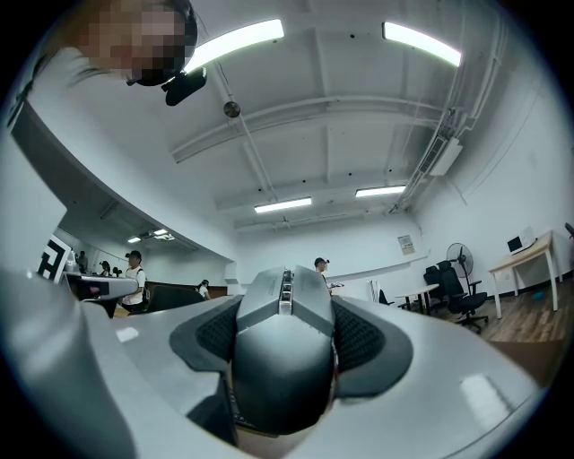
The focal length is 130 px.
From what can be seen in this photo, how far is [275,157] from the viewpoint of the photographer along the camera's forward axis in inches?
99.84

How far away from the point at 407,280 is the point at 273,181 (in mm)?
4609

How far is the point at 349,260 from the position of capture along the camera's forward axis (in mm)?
3590

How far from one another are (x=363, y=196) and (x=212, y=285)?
17.978 ft

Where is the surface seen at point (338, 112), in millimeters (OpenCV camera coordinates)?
(830, -1885, 1688)

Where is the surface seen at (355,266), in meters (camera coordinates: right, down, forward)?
(1.929, 1.034, 3.487)

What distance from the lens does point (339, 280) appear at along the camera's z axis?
345.6 cm

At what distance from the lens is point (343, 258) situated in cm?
364.7

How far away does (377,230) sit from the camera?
374.8cm

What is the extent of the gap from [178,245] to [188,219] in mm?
3301

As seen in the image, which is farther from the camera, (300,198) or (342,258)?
(342,258)

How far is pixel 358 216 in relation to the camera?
4.04 meters

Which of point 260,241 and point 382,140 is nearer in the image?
point 382,140

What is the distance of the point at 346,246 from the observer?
3.76 meters

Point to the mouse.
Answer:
(284, 361)

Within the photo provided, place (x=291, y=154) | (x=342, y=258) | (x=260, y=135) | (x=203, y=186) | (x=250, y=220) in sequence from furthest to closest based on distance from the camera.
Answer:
(x=250, y=220)
(x=342, y=258)
(x=203, y=186)
(x=291, y=154)
(x=260, y=135)

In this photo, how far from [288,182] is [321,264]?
6.570 ft

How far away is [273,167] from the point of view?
2734 millimetres
